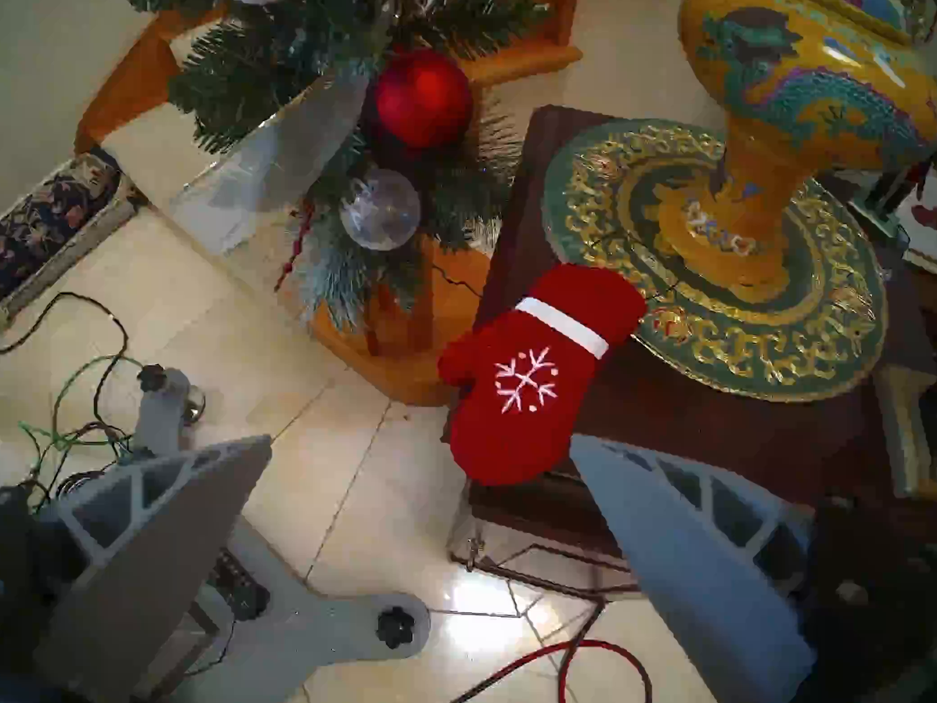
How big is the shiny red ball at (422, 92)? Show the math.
True size ≈ 6.8 cm
Endpoints: (417, 50), (430, 147)
Apparent size = √((430 - 417)² + (147 - 50)²) = 98 px
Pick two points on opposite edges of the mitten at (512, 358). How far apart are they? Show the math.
True size ≈ 6.4 cm
Endpoints: (468, 334), (583, 397)
Apparent size = √((583 - 468)² + (397 - 334)²) = 131 px
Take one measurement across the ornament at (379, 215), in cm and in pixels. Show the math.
True size ≈ 7.7 cm
Endpoints: (365, 247), (399, 173)
Apparent size = √((399 - 365)² + (247 - 173)²) = 81 px
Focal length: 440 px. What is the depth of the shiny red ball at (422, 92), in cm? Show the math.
Distance = focal length × true size / apparent size = 440 × 6.8 / 98 = 30.5 cm
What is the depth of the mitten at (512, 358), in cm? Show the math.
Distance = focal length × true size / apparent size = 440 × 6.4 / 131 = 21.5 cm
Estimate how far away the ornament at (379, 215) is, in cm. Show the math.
Distance = focal length × true size / apparent size = 440 × 7.7 / 81 = 41.8 cm
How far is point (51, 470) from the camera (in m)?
0.868
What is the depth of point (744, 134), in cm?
20.7
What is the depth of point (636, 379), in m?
0.226
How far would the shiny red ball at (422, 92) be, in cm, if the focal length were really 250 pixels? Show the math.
Distance = focal length × true size / apparent size = 250 × 6.8 / 98 = 17.3 cm
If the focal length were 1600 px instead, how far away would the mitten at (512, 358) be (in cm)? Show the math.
Distance = focal length × true size / apparent size = 1600 × 6.4 / 131 = 78.2 cm
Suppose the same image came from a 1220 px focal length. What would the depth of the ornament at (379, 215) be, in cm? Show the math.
Distance = focal length × true size / apparent size = 1220 × 7.7 / 81 = 116.0 cm
